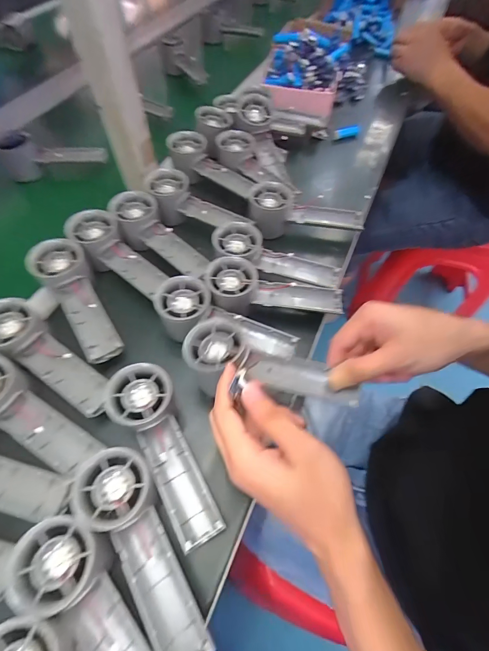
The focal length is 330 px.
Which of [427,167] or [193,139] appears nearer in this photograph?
[193,139]

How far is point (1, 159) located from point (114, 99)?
238mm

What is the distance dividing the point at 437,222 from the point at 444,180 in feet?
0.336

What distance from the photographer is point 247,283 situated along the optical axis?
0.374 m

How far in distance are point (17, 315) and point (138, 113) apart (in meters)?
0.281

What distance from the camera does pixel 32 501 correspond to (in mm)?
275

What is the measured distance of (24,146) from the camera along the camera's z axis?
493mm

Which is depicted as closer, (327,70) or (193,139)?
(193,139)

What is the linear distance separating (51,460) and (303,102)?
2.281ft

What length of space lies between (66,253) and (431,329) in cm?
38.9

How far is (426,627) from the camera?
362 millimetres

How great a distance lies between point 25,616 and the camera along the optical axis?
0.219 m

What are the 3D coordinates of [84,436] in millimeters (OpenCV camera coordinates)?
(-147, 102, 301)

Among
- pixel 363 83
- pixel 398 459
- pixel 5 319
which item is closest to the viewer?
pixel 5 319

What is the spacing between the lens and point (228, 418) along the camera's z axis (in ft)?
0.792

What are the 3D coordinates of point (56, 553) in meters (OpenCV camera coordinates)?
(-0.140, 0.170, 0.245)

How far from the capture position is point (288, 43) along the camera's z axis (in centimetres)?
59.0

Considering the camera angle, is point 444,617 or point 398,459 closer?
point 444,617

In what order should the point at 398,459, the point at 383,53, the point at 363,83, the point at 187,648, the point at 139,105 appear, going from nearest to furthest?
the point at 187,648, the point at 139,105, the point at 398,459, the point at 363,83, the point at 383,53

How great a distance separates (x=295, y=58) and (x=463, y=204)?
491mm

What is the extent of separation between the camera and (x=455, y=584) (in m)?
0.388

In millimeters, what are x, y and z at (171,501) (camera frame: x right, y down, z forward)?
(-62, 148, 276)

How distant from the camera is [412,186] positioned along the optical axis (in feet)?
2.610
